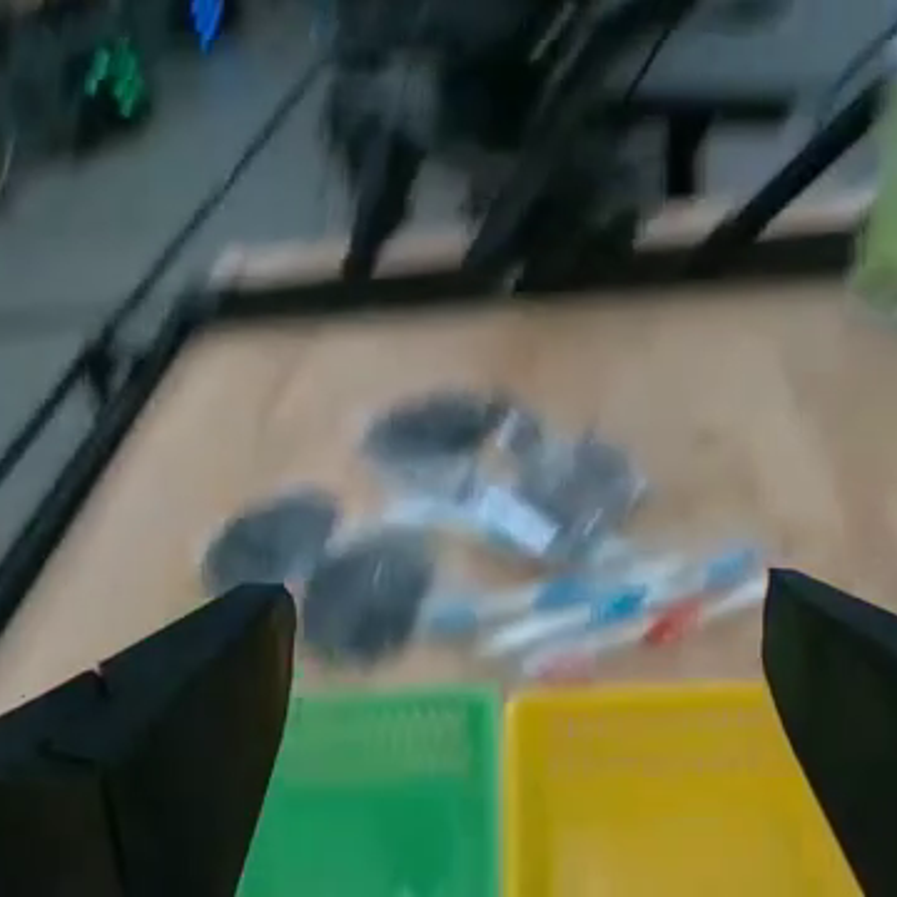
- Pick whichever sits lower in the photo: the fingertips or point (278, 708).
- Point (278, 708).
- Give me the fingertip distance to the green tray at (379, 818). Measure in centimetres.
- Around 31.5 cm.
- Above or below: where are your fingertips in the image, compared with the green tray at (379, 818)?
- Above.
